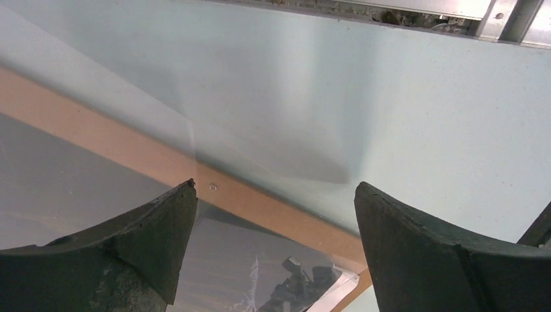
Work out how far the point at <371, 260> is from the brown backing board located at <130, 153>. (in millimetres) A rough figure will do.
149 mm
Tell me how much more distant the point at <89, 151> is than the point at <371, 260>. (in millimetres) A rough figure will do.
52 mm
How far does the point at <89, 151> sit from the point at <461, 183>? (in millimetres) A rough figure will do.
218 mm
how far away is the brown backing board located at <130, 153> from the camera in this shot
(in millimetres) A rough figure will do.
171 mm
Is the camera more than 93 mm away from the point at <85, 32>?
Yes
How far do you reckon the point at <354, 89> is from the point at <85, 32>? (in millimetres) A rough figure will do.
137 mm
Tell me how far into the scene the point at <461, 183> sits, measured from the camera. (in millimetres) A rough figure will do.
144 mm
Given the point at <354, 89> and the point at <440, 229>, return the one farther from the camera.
The point at <354, 89>
